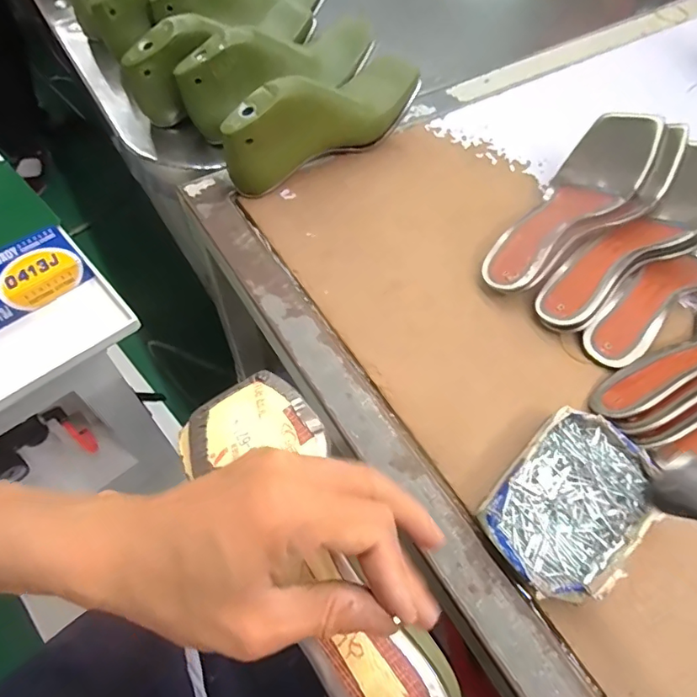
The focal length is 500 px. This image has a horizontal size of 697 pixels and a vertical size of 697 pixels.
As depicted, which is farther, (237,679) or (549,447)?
(237,679)

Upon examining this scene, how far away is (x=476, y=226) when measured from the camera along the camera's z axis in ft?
1.58

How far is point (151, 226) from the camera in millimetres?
1496

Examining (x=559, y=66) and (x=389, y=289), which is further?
(x=559, y=66)

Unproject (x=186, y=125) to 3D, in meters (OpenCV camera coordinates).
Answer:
(-0.186, -0.256, 0.570)

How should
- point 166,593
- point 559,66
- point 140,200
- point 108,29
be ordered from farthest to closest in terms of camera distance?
point 140,200 > point 559,66 > point 108,29 > point 166,593

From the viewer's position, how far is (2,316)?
19.95 inches

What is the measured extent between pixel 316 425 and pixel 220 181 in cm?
34.3

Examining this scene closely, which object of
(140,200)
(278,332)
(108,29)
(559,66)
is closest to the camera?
(278,332)

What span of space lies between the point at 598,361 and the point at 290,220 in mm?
305

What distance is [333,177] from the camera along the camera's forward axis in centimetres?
52.0

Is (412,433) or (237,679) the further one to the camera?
(237,679)

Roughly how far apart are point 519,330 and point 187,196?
0.35m

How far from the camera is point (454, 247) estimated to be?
0.47m

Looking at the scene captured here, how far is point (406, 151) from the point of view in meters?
0.55

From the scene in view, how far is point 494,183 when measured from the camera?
52.7cm

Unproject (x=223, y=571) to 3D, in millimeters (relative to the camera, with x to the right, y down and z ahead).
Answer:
(-45, 81, 180)

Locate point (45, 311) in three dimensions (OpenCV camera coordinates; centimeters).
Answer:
(-32.7, -4.0, 53.8)

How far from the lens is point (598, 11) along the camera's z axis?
96.6 cm

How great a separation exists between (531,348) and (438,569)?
19.7 cm

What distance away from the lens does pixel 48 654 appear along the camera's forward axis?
449 millimetres

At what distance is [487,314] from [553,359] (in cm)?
6.5

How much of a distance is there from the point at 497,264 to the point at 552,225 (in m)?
0.07
